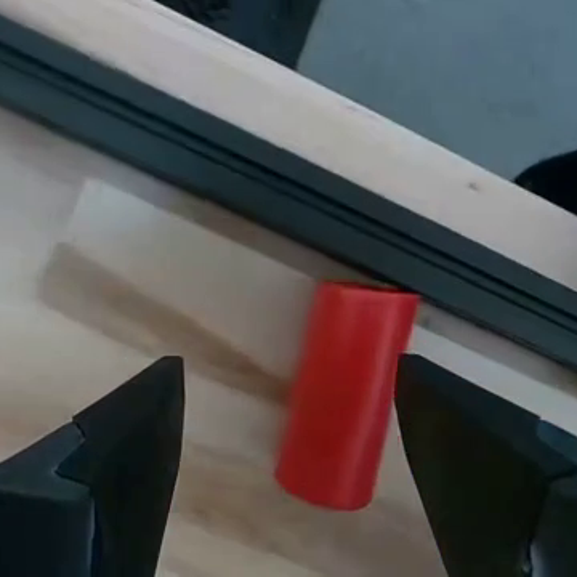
Q1. If a scanner read the photo column by column starting from the right, which would it reach first: the red block near [345, 395] or the dark rail near [247, 169]?
A1. the red block

Q2. From the camera's view, does putting your hand on the right side of the red block near [345, 395] and pushing move the red block near [345, 395] toward the dark rail near [247, 169]?
A2. yes

Q3. A caption banner slides in from one edge of the photo. From which edge, top or bottom, must it come to cover the red block near [345, 395] before the dark rail near [247, 169]?
A3. bottom

